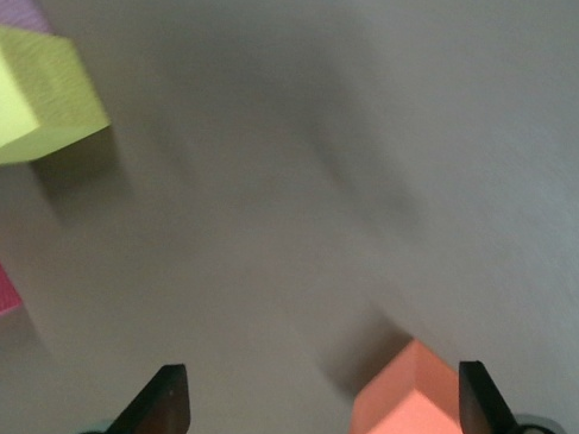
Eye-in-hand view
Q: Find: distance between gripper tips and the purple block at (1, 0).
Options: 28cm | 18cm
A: 28cm
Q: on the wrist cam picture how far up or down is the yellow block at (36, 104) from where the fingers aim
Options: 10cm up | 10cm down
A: 10cm up
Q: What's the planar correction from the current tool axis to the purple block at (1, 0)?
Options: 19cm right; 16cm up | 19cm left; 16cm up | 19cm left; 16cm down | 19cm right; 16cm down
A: 19cm left; 16cm up
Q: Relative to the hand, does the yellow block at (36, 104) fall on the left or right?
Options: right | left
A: left
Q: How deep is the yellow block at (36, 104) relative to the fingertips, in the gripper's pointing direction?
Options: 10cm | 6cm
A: 10cm
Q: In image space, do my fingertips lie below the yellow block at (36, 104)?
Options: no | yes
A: yes
